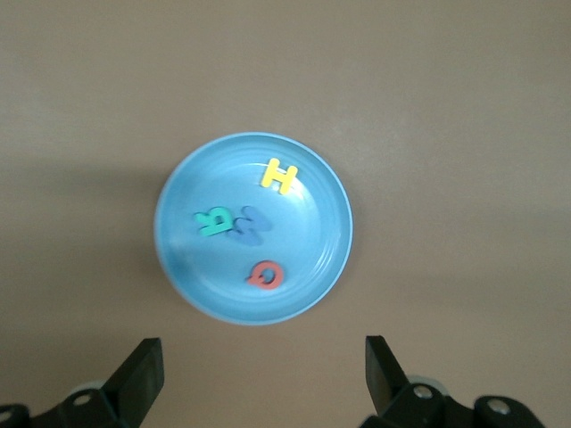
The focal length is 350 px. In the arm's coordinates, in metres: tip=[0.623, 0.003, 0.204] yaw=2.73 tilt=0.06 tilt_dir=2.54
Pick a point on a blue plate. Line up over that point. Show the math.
Blue plate: pixel (252, 251)
Where the gripper would land: (264, 246)
Gap right in the image ~ -0.013 m
Gap up in the image ~ -0.006 m
Image right, in the arm's axes = (cos(yaw), sin(yaw)) = (cos(2.73), sin(2.73)) = (-0.916, 0.400)
Image up, in the arm's axes = (-sin(yaw), cos(yaw)) = (-0.400, -0.916)
Move = gap right * image right + gap up * image up = -0.013 * (-0.916, 0.400) + (-0.006) * (-0.400, -0.916) = (0.014, 0.000) m
New position = tip + move = (0.623, 0.003) + (0.014, 0.000) = (0.637, 0.003) m
Distance to move = sqrt(0.014**2 + 0.000**2) = 0.014 m
Lined up before the move (within 0.02 m)? 0.014 < 0.02, so yes
